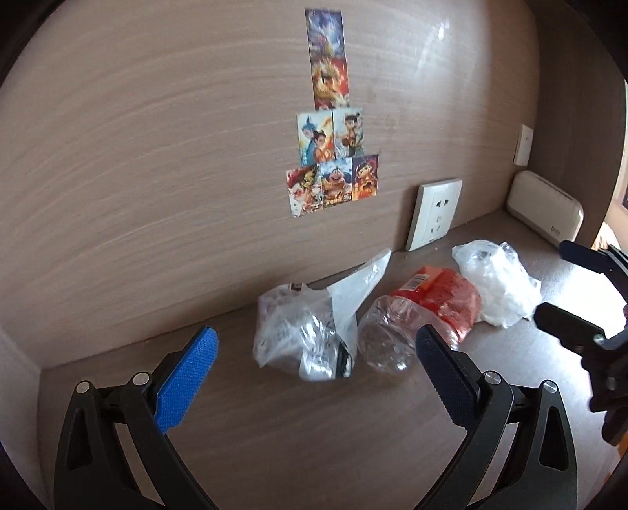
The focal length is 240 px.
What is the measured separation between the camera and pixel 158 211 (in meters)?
0.136

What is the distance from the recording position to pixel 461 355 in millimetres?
78

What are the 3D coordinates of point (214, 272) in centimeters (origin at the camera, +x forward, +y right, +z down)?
(18.6, -8.2, 0.8)

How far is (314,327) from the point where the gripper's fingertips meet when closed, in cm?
2.2

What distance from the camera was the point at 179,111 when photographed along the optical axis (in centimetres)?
10.6

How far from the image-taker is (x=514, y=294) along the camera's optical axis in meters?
0.145

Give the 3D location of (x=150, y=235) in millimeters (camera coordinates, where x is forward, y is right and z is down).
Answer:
(142, -116, -19)

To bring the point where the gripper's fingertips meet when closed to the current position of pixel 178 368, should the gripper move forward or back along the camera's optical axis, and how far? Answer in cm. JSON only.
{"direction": "back", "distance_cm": 5.8}

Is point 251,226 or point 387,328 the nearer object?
point 387,328

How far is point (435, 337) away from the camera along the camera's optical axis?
92 millimetres

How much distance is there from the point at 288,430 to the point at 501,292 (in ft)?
0.615

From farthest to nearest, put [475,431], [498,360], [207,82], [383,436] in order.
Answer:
[498,360] → [383,436] → [207,82] → [475,431]

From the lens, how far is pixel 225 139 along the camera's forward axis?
13.1 cm

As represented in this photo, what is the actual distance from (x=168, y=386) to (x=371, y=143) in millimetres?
205

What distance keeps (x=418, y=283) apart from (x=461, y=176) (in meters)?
0.181

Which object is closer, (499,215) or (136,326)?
(136,326)

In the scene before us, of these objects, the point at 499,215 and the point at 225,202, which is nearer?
the point at 225,202

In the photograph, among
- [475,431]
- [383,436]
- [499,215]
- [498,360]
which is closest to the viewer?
[475,431]

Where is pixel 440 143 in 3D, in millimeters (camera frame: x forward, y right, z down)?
(210, 134, -127)

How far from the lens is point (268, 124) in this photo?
138 millimetres

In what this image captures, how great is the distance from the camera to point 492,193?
0.326m

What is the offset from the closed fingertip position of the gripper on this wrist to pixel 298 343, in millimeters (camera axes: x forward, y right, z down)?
(15, -10, 16)

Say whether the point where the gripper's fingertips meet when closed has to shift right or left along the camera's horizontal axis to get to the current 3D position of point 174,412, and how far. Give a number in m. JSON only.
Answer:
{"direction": "left", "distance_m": 0.049}

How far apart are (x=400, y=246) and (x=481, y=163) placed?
18.1cm

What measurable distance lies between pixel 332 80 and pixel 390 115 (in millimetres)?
62

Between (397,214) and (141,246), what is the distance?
0.790 feet

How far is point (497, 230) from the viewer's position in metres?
0.318
